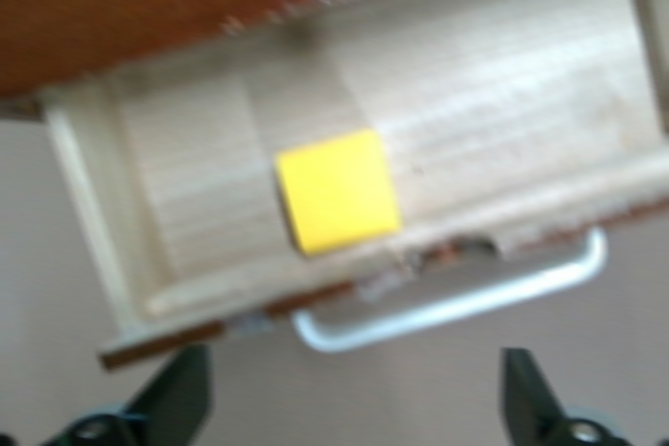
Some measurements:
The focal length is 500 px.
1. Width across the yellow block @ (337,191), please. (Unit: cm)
Around 5.5 cm
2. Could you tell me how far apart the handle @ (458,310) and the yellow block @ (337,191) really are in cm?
Around 9.3 cm
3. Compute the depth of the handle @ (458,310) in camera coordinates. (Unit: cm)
Around 27.0 cm
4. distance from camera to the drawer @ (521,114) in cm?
Around 28.2 cm
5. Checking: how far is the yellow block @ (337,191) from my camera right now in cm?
Around 24.9 cm
